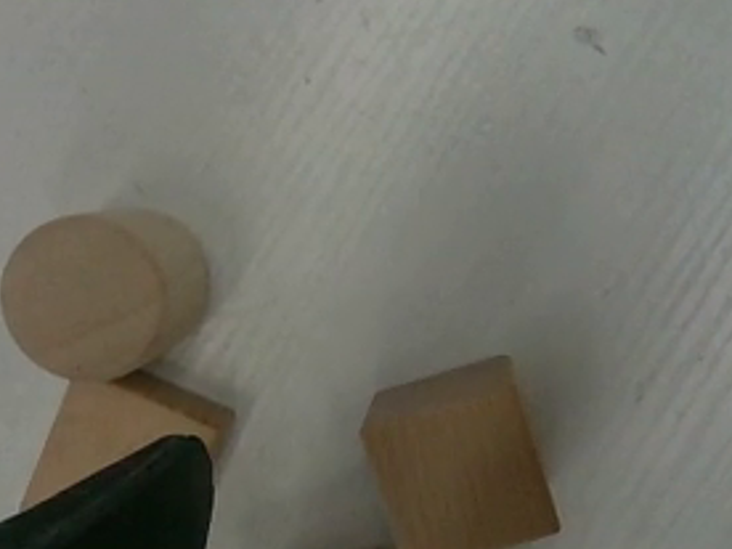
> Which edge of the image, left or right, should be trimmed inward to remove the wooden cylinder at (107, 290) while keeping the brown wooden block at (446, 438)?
left
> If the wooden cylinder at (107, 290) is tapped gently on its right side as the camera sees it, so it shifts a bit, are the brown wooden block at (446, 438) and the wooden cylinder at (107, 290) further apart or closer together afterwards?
further apart
